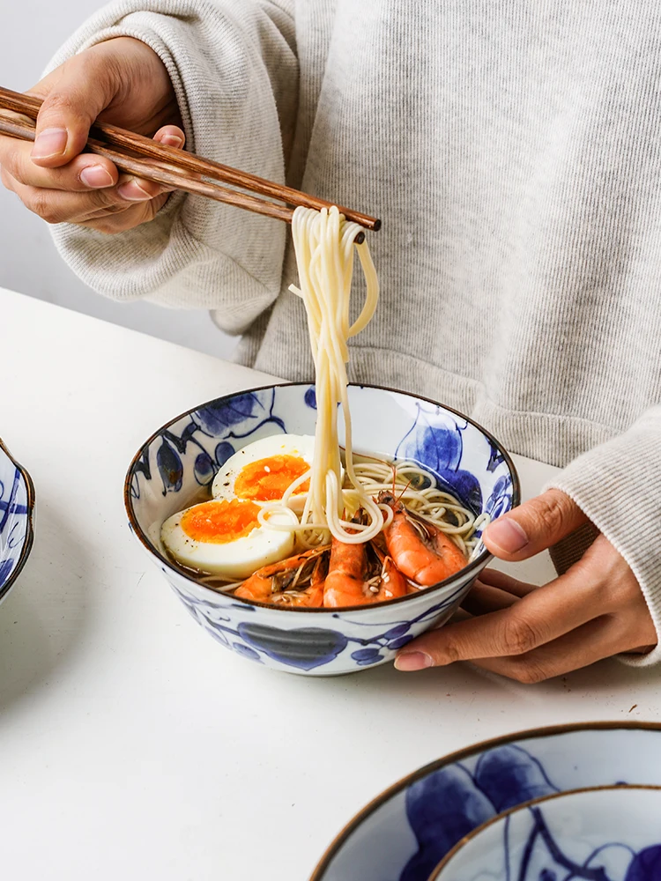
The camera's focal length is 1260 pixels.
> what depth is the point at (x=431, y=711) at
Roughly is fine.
46 centimetres.
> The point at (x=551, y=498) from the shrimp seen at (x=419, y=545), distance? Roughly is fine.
6 centimetres.
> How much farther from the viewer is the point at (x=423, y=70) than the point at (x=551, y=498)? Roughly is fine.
17 centimetres.
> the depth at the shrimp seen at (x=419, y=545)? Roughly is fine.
49 centimetres.
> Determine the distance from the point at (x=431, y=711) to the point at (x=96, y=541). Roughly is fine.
17 centimetres.
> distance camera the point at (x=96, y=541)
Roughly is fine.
53 centimetres.
